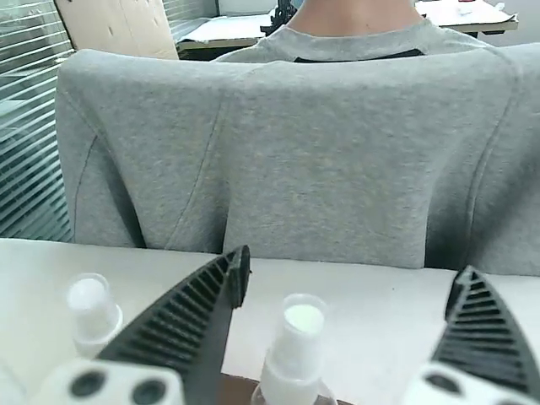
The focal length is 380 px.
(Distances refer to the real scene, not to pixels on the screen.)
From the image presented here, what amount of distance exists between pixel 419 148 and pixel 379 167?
0.104 feet

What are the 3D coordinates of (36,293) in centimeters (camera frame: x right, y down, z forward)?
(-22.8, 8.6, 36.3)

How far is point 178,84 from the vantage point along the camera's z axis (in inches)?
11.35

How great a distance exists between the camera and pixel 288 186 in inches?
12.59

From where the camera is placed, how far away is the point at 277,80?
276 mm

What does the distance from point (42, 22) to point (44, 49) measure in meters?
0.07

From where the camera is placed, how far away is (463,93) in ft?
0.86

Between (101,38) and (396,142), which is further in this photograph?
(101,38)

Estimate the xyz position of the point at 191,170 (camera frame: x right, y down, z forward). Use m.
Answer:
(-0.075, -0.028, 0.334)

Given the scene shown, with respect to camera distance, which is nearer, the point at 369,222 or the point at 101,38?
the point at 369,222

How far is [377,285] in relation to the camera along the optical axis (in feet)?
1.10

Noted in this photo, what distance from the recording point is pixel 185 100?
29.4 cm

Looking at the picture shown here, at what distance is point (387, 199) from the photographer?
304 millimetres

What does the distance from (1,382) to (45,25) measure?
38.86 inches

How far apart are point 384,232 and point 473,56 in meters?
0.14

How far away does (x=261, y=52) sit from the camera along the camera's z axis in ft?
1.28

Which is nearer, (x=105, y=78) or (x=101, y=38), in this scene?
(x=105, y=78)
